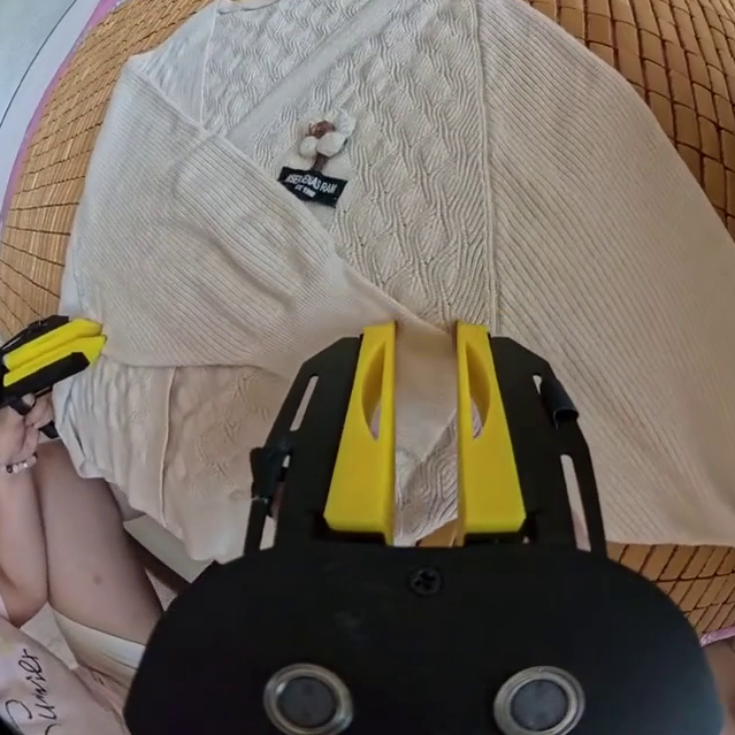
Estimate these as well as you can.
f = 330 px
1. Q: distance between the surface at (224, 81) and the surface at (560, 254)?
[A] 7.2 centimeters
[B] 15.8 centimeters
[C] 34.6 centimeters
[C]
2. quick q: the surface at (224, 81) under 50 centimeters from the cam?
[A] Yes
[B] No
[A]
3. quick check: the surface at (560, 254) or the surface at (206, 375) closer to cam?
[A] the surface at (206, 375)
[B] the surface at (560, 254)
[B]
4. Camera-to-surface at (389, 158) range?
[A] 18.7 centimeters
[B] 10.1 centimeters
[A]
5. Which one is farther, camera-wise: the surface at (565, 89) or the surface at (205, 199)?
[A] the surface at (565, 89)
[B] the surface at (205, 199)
[B]
